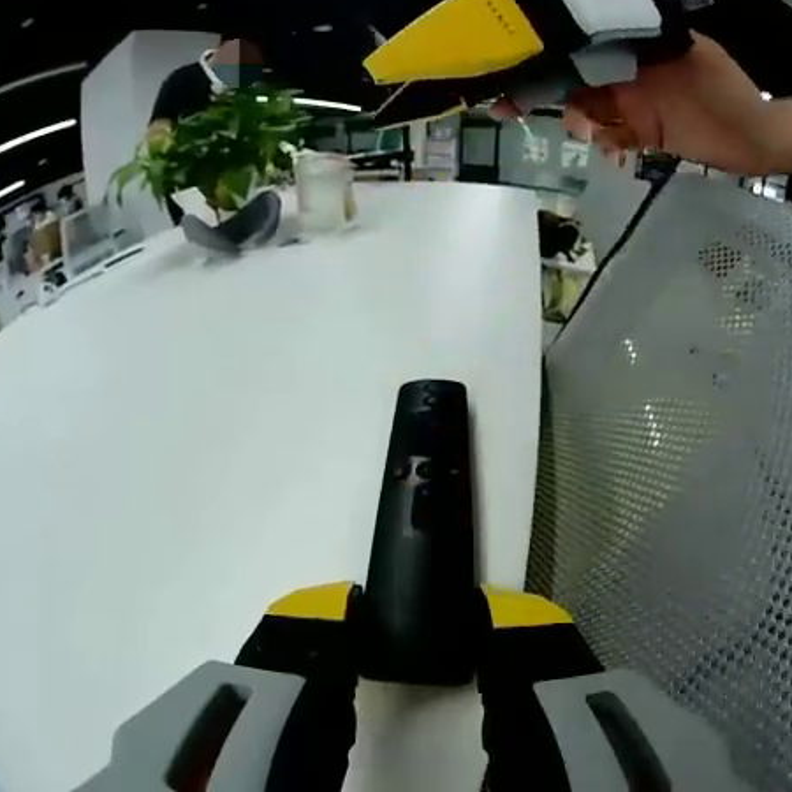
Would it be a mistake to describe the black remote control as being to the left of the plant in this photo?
yes

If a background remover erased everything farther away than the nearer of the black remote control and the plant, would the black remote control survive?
yes

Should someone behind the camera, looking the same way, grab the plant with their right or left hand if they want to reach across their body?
right

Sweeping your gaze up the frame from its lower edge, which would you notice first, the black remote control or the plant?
the black remote control

